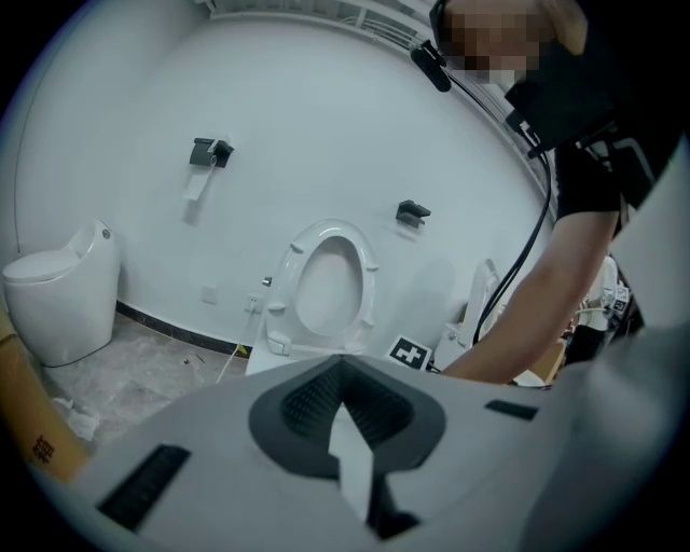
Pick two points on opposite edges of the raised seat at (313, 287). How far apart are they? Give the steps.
Actual span: about 32.1 cm
Endpoints: (271, 287), (374, 287)
Span in the image = 374 - 271 = 103 px
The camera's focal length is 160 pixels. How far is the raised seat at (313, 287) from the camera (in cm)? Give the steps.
Depth = focal length * actual span / span in the image = 160 * 32.1 / 103 = 49.9 cm
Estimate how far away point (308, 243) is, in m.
0.486
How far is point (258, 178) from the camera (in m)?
0.682
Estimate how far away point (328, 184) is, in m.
0.773
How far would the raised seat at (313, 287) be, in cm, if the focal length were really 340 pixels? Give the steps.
Depth = focal length * actual span / span in the image = 340 * 32.1 / 103 = 106.0 cm
